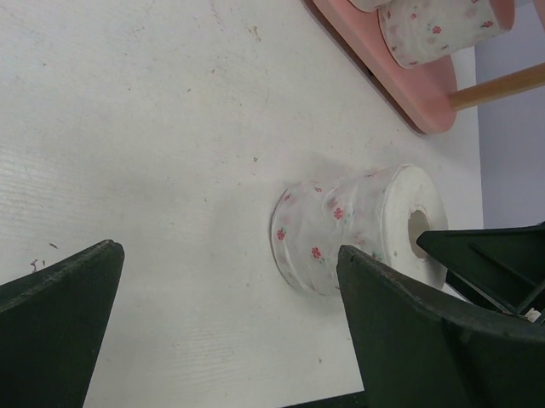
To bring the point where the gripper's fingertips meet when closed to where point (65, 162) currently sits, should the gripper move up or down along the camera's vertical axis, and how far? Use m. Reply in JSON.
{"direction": "up", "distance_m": 0.046}

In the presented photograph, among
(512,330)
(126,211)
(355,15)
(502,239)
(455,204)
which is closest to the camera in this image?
(512,330)

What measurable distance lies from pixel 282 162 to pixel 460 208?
428 millimetres

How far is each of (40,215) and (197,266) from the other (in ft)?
0.387

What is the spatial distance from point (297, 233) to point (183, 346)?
0.428 ft

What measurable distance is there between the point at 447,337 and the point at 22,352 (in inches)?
3.57

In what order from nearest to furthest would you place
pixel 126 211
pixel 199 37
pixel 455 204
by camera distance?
pixel 126 211 < pixel 199 37 < pixel 455 204

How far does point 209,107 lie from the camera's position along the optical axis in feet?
1.025

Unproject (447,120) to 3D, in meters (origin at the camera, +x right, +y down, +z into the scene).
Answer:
(0.266, -0.128, 0.588)

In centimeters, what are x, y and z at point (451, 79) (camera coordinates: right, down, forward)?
(28.6, -20.0, 61.7)

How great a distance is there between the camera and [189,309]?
27.7cm

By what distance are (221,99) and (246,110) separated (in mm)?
28

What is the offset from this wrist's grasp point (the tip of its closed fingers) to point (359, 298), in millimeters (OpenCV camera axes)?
(47, 12, -25)

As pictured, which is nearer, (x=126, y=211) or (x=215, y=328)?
(x=126, y=211)

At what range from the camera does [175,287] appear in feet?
0.892

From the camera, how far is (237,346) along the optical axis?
0.305m

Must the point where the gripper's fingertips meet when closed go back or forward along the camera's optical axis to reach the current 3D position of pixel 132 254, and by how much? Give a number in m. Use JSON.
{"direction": "forward", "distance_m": 0.103}

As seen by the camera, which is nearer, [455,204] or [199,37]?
[199,37]

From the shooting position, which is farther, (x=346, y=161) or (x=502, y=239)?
(x=346, y=161)

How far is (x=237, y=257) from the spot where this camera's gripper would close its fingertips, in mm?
170

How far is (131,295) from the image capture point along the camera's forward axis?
0.813 feet

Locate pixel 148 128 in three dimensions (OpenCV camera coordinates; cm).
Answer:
(-9.4, -5.7, 27.1)

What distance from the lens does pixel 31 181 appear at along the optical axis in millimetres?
212

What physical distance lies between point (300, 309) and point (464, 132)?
53.3 cm

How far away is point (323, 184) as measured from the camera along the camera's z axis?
328 millimetres

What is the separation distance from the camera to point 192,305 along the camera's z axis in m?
0.280

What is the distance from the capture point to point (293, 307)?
0.355 metres
